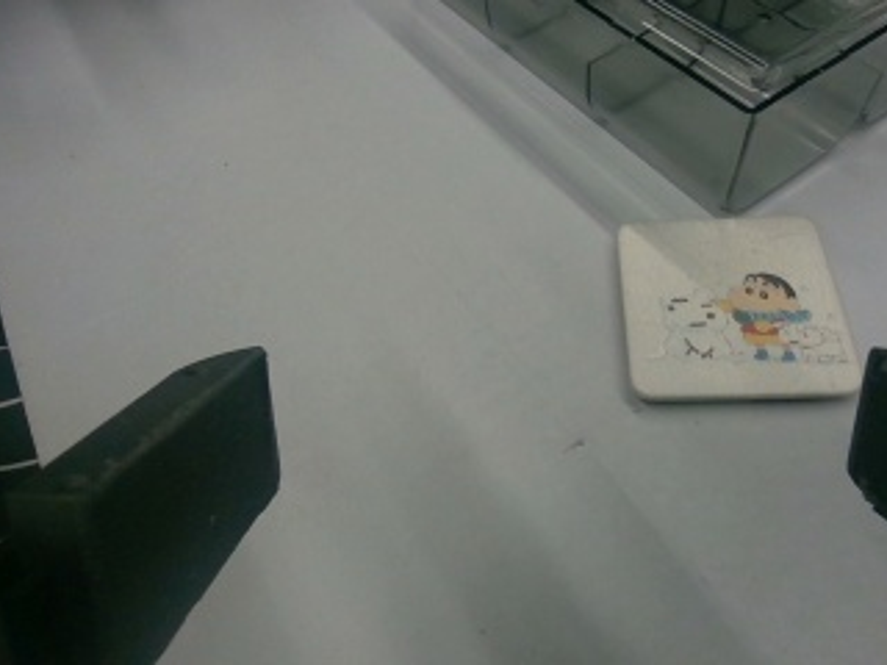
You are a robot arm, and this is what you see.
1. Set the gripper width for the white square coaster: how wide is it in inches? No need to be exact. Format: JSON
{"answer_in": 2}
